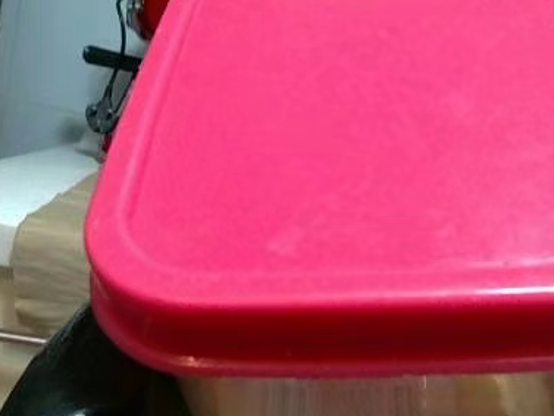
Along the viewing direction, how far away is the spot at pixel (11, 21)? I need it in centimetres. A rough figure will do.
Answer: 94 cm
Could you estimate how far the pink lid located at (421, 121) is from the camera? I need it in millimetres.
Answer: 60 mm
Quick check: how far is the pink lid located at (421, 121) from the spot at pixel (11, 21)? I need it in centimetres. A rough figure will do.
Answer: 102 cm
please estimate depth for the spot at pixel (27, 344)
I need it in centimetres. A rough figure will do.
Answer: 47 cm
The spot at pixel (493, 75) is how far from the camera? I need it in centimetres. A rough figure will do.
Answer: 6 cm
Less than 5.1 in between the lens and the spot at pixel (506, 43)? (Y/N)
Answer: Y
